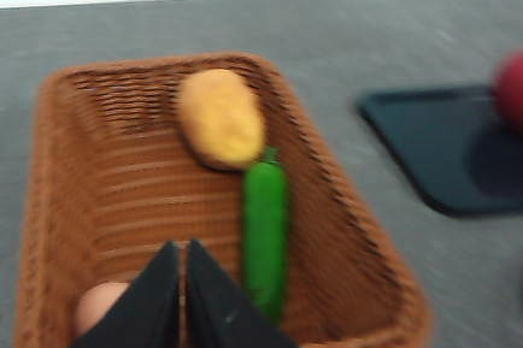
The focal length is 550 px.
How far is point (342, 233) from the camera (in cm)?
31.6
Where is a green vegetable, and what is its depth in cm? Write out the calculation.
Pixel: (266, 222)
Endpoints: (241, 236), (288, 236)
Apparent span = 288 - 241 = 47 px
Actual span ~ 2.9 cm
Distance = focal length * actual span / apparent span = 550 * 2.9 / 47 = 33.9 cm
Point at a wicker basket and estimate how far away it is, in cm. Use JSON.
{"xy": [90, 199], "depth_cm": 39.3}
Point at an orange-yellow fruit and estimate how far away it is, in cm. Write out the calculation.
Pixel: (221, 117)
Endpoints: (182, 132), (259, 108)
Apparent span = sqrt((259 - 182)**2 + (132 - 108)**2) = 81 px
Actual span ~ 6.1 cm
Distance = focal length * actual span / apparent span = 550 * 6.1 / 81 = 41.4 cm
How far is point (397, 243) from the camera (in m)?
0.38
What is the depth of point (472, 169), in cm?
43.7
